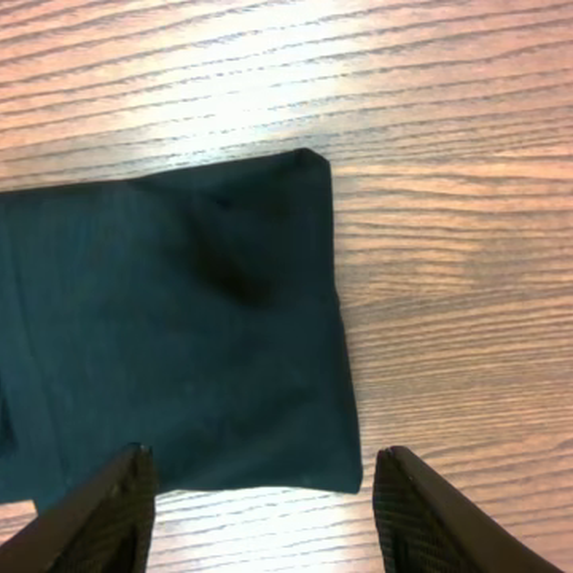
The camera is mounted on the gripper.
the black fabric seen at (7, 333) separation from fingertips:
23 centimeters
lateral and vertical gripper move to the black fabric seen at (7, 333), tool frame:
left by 14 centimeters, down by 7 centimeters
